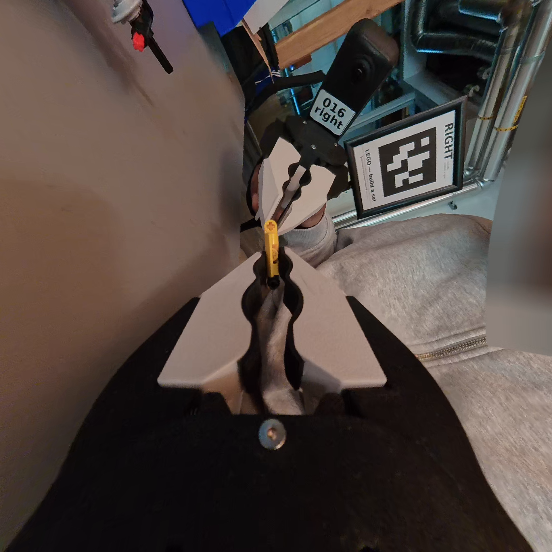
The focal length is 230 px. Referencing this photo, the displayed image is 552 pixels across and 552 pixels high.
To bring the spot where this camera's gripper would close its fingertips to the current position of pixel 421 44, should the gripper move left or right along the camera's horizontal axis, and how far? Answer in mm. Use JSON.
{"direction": "right", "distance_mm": 1804}

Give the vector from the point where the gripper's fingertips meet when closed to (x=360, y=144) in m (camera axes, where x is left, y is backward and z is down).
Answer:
(-0.246, -0.525, -0.370)

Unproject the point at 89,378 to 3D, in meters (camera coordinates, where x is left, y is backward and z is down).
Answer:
(0.067, -0.083, 0.037)

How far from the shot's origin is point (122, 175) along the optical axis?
4.91 inches

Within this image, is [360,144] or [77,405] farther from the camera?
[360,144]

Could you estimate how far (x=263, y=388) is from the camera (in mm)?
212

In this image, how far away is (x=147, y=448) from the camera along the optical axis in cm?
4.8

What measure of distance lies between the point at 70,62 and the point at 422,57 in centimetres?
491.6

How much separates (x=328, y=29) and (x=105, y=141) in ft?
9.472

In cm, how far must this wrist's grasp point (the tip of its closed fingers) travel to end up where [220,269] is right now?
6.4

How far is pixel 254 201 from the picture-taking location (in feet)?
0.741

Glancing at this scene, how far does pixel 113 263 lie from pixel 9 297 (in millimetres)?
38

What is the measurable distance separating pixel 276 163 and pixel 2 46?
0.144 metres

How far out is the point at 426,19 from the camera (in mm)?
2800

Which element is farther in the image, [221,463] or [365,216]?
[365,216]

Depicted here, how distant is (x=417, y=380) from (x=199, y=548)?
6.1 cm

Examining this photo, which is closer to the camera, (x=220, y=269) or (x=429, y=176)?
(x=220, y=269)

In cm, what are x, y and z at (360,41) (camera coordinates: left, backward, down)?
(-6.5, -17.7, -17.9)

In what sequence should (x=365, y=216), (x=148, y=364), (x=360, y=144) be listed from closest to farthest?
(x=148, y=364)
(x=360, y=144)
(x=365, y=216)

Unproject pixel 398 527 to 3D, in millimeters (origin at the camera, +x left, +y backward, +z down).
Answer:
(-20, -39, 42)

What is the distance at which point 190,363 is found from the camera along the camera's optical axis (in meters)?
0.069

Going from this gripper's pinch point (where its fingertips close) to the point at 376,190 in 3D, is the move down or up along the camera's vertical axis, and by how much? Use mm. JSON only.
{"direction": "up", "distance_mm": 259}

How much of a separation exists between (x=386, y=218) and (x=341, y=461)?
3225mm

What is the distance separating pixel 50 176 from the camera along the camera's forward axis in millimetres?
90

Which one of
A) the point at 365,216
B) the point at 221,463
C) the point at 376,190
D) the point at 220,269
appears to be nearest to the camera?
the point at 221,463

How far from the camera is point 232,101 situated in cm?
39.4

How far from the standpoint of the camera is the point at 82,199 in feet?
0.328
